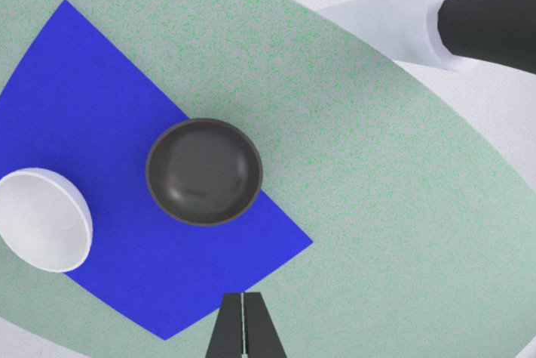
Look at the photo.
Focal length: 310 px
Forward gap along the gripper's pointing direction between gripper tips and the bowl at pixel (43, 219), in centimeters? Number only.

15.1

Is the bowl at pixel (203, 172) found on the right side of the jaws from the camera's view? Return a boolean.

False

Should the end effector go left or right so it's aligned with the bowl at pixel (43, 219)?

left

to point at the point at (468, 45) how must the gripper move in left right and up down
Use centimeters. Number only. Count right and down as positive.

(+18.4, -12.4)

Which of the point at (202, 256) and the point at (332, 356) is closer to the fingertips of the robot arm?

point at (202, 256)

